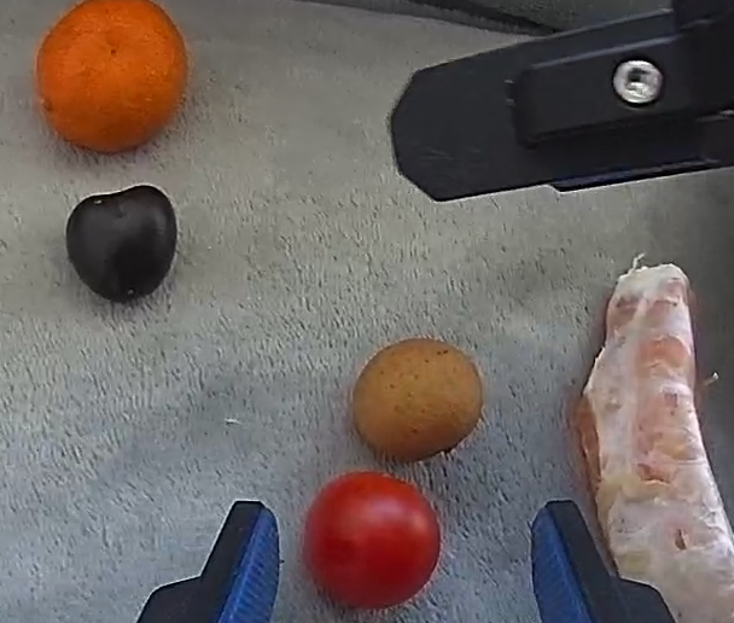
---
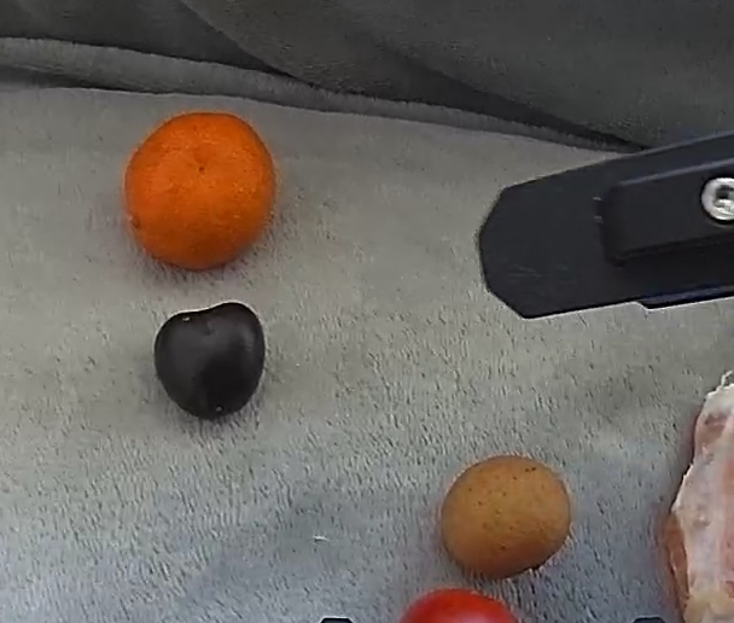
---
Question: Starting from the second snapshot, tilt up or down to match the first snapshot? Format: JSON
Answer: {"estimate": "down"}

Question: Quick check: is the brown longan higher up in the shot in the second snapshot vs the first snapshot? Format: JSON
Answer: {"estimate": "no"}

